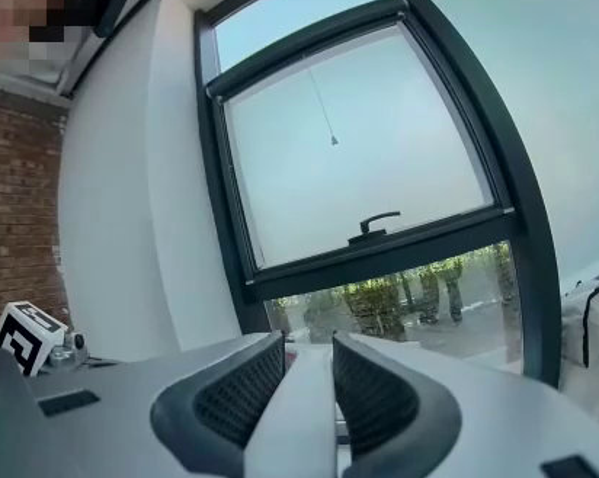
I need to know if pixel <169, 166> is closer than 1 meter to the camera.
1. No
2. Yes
2

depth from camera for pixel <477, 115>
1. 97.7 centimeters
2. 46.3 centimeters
2

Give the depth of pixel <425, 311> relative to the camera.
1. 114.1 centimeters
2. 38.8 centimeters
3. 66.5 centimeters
3

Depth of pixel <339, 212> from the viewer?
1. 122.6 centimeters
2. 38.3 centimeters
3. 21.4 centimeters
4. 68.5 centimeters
4

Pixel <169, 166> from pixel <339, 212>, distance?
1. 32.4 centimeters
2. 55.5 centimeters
2

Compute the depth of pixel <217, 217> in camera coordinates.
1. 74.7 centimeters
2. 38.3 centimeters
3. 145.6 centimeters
1

